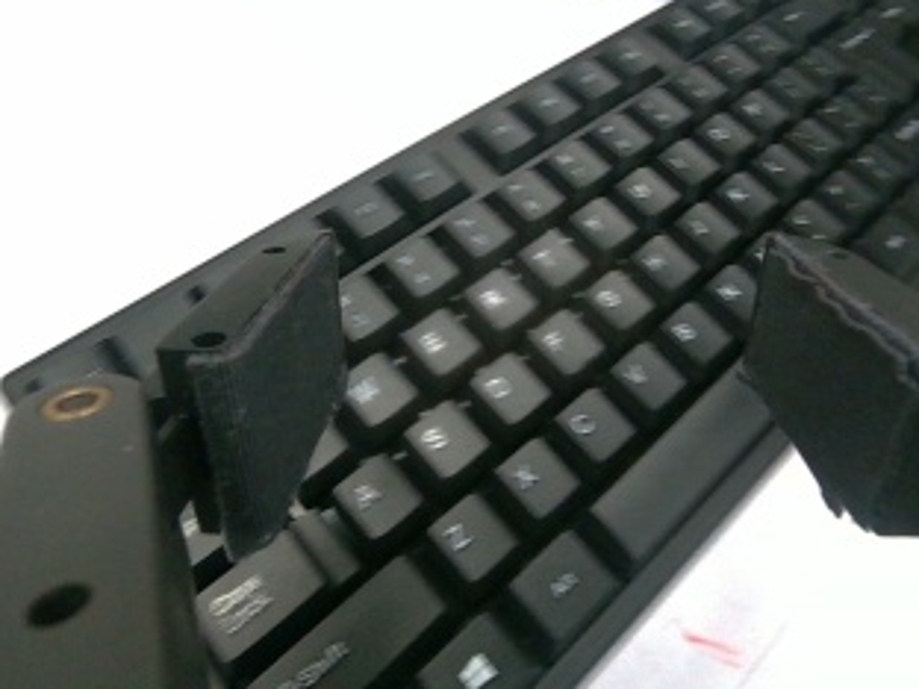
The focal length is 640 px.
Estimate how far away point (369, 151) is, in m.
0.20
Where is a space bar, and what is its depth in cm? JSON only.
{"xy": [643, 504], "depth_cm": 14.0}
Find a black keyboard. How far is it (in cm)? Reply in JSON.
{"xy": [552, 440], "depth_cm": 14.6}
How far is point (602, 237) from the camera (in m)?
0.17
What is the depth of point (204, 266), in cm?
15.3
